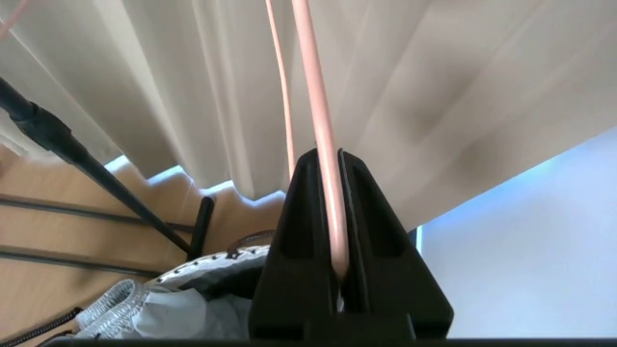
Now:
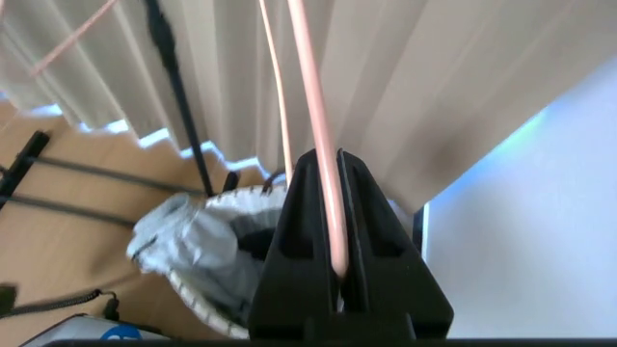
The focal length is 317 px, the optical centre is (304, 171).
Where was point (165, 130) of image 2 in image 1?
[124, 157]
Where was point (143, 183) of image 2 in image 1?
[107, 217]
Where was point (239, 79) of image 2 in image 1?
[197, 114]
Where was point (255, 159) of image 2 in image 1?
[231, 183]
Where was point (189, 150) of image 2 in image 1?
[155, 177]
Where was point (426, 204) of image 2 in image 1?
[421, 227]
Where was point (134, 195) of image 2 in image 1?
[99, 230]
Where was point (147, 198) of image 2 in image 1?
[114, 232]
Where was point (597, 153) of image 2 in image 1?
out of view
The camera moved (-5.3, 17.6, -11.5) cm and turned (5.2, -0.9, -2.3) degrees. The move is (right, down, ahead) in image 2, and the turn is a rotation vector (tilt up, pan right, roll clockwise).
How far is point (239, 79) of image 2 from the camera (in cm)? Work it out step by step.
In image 1: (197, 114)
Lens distortion: small
Corrected for the turn = (197, 114) rotated by (-5.2, 0.9, 2.3) degrees = (206, 139)
Parallax in y = 139 - 79 = 60 px
Pixels from centre = 139 - 171 = -32 px
Depth = (focal length * move down - pixels from centre * move ahead) / parallax = (317 * 17.6 - (-32) * (-11.5)) / 60 = (5579.2 - 368) / 60 = 5211.2 / 60 = 86.9 cm
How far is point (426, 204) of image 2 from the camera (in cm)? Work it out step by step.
In image 1: (421, 227)
Lens distortion: small
Corrected for the turn = (421, 227) rotated by (-5.2, 0.9, 2.3) degrees = (426, 263)
Parallax in y = 263 - 204 = 59 px
Pixels from centre = 263 - 171 = 92 px
Depth = (focal length * move down - pixels from centre * move ahead) / parallax = (317 * 17.6 - 92 * (-11.5)) / 59 = (5579.2 - (-1058)) / 59 = 6637.2 / 59 = 112.5 cm
